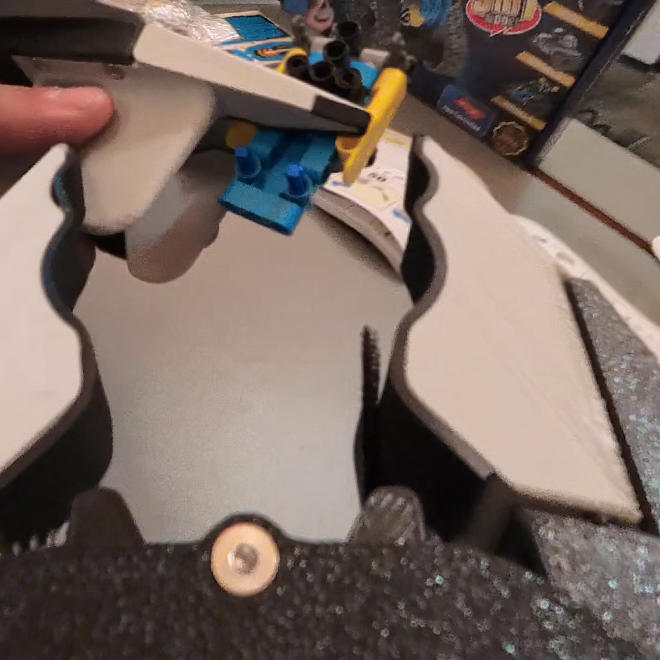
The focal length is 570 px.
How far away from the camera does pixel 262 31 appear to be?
0.51m

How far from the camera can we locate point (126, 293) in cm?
27.2

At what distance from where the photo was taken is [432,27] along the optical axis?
479mm

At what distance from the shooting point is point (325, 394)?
0.927 feet

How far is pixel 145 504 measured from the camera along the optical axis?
22.1 cm

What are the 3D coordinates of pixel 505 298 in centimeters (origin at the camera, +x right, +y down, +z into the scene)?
(2.5, -0.6, 9.1)

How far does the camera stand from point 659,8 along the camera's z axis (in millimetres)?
3103

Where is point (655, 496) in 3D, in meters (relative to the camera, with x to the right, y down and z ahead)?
(0.033, 0.016, 0.071)

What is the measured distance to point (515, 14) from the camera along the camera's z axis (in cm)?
43.2

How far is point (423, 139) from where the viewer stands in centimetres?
13.2

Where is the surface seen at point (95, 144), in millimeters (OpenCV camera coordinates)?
(-64, -50, 138)

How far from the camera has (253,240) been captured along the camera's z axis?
0.33 meters
